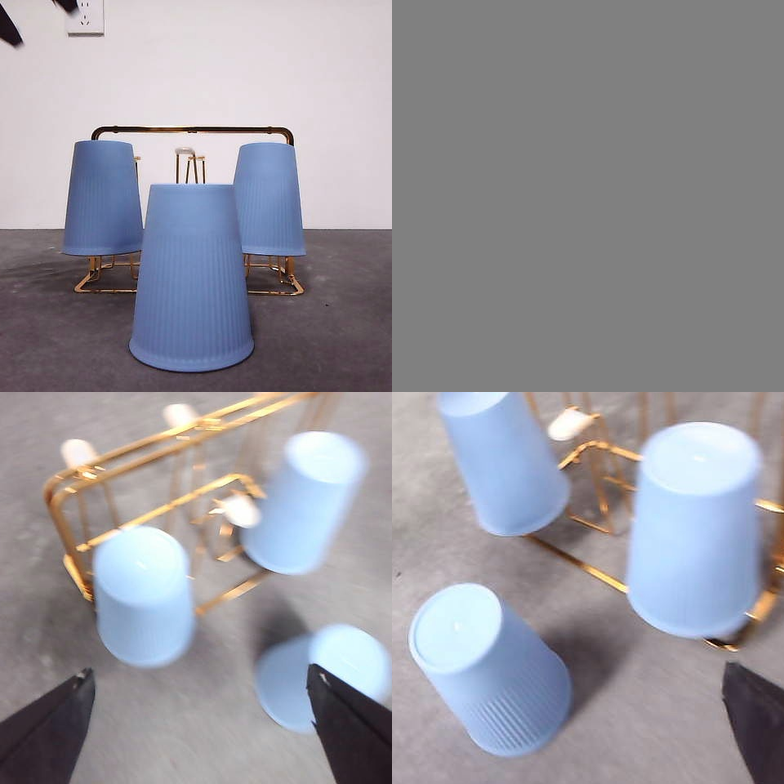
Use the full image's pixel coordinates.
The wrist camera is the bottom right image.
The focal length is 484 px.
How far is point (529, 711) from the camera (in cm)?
29.6
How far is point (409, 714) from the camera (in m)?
0.367
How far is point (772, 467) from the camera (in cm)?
40.9
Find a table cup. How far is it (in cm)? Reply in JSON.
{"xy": [491, 668], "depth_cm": 25.9}
